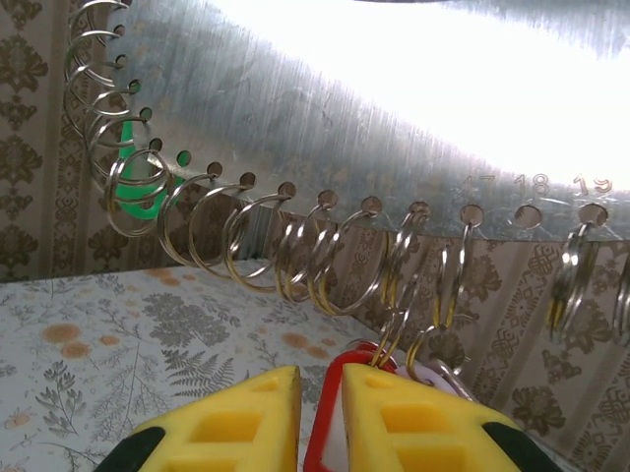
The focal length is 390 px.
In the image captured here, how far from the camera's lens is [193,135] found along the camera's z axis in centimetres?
9.3

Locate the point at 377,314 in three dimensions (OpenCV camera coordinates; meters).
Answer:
(0.111, 0.146, 0.714)

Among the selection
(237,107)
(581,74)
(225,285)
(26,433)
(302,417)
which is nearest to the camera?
(581,74)

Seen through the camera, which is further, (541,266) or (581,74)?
(541,266)

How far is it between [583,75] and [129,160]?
100 mm

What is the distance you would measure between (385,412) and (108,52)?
0.372ft

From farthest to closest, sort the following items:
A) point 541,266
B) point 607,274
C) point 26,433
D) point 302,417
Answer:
1. point 541,266
2. point 607,274
3. point 302,417
4. point 26,433

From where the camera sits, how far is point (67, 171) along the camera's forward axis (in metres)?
0.609

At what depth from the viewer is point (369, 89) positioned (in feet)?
0.264

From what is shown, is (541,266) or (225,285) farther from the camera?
(225,285)

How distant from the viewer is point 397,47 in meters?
0.079

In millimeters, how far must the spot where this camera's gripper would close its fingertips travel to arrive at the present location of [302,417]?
385

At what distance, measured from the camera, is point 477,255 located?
1.922ft

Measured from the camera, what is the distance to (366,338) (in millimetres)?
646

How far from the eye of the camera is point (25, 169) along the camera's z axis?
56.9 cm

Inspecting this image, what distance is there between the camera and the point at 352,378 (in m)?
0.081

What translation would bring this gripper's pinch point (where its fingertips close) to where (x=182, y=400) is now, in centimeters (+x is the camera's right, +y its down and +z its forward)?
(-14.9, 14.4, 32.3)

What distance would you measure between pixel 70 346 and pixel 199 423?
1.576 feet

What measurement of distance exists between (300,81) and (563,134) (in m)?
0.053

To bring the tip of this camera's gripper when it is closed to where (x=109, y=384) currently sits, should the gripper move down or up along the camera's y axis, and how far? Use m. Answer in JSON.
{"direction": "down", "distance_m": 0.125}

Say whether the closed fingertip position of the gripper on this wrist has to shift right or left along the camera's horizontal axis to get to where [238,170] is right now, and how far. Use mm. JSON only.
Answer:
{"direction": "left", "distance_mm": 20}

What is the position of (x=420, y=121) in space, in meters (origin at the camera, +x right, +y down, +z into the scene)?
(0.021, -0.023, 0.076)

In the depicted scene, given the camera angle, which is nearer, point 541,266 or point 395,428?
point 395,428

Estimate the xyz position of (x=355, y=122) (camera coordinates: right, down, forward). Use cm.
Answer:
(0.8, -2.4, 8.1)

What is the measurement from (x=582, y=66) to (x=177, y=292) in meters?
0.639

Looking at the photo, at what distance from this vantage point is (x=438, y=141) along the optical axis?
0.075 metres
